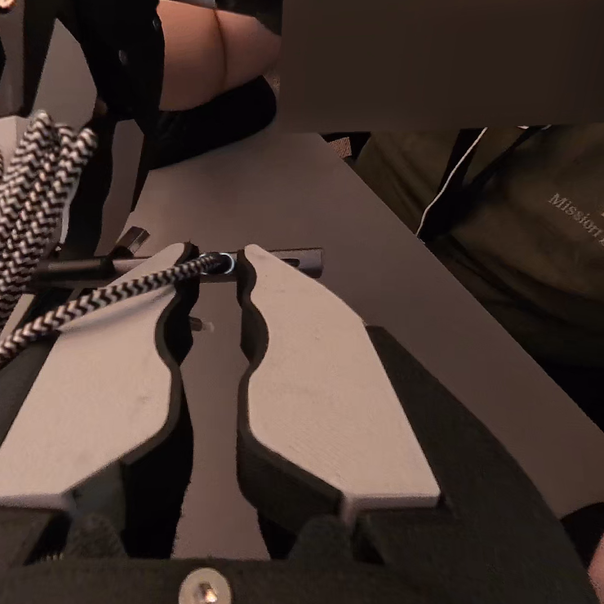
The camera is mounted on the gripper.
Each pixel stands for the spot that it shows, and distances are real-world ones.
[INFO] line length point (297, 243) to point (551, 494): 24.2 cm.
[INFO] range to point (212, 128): 43.0 cm.
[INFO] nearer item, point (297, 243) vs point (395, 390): Point (395, 390).
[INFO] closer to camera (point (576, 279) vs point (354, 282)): Point (576, 279).
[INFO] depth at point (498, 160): 33.3 cm.
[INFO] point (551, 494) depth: 32.2 cm.
